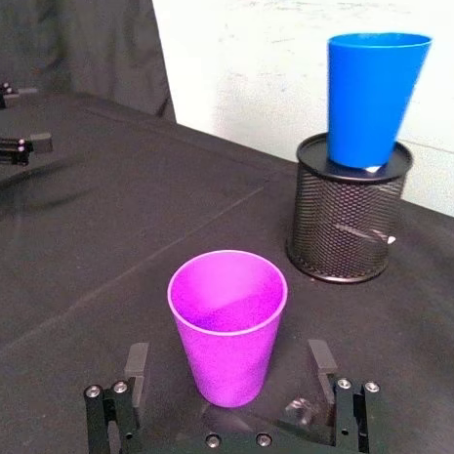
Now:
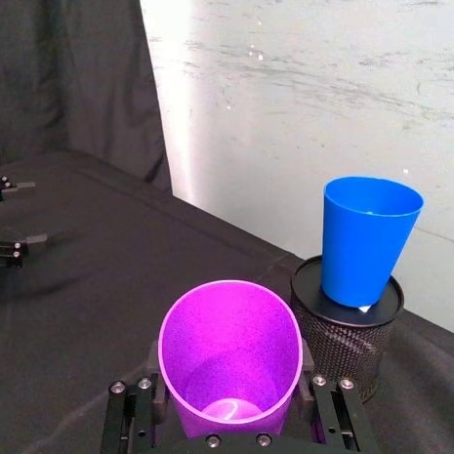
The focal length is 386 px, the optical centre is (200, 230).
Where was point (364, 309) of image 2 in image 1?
[372, 170]
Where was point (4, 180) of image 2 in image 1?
[5, 86]
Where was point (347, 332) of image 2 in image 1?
[355, 190]
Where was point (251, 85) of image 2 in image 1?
[255, 13]
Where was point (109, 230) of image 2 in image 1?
[115, 153]
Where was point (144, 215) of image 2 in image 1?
[149, 140]
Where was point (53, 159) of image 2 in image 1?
[56, 100]
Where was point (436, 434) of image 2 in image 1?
[446, 299]
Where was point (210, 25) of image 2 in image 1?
out of view
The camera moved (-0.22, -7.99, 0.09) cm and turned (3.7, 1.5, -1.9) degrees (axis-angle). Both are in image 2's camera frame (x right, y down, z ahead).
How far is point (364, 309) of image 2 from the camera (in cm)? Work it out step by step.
Match in image 1: (372, 170)
Lens distortion: small
Without the rotation = (372, 170) rotated by (-3.7, -1.5, 1.9) degrees = (360, 201)
Disparity in y = 201 - 309 = -108 px
Pixels from centre = 201 - 230 = -29 px
Depth = (focal length * move down - pixels from centre * move ahead) / disparity = (386 * (-7.99) - (-29) * 0.09) / (-108) = (-3084.14 - (-2.61)) / (-108) = -3081.53 / (-108) = 28.5 cm
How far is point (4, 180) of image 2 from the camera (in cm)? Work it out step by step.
Match in image 1: (5, 86)
Lens distortion: small
Without the rotation = (5, 86) rotated by (-3.7, -1.5, 1.9) degrees = (1, 106)
Disparity in y = 106 - 180 = -74 px
Pixels from centre = 106 - 230 = -124 px
Depth = (focal length * move down - pixels from centre * move ahead) / disparity = (386 * (-7.99) - (-124) * 0.09) / (-74) = (-3084.14 - (-11.16)) / (-74) = -3072.98 / (-74) = 41.5 cm
